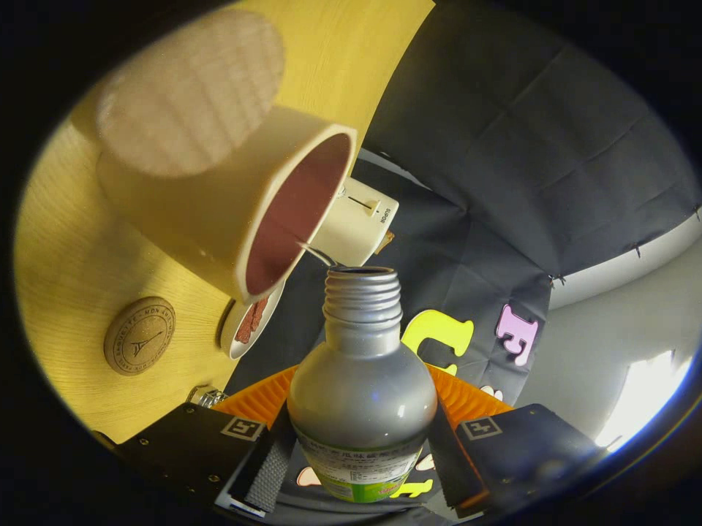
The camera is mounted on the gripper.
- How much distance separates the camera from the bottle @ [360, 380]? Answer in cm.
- About 7.8 centimeters
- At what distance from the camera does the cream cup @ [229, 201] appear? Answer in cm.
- About 4.5 centimeters
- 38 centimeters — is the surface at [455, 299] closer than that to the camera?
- No
